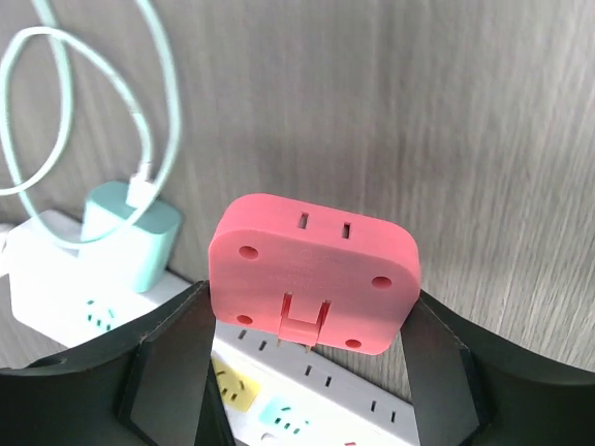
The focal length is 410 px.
For a two-finger grasp, how wide is the pink plug at 309,274? In centimeters, please. Spell it out. Answer: Six centimetres.
The pink plug at 309,274 or the teal plug at 132,257: which one is farther away from the camera? Answer: The teal plug.
Estimate how far the teal plug at 132,257 lies from the pink plug at 309,274 in the physical scene. In centimeters, please. Spell it out. Answer: Twelve centimetres.
